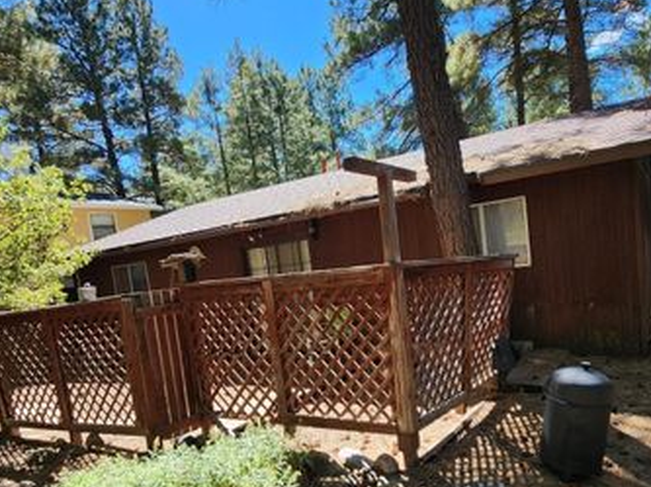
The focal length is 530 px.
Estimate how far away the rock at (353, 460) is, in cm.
369.5
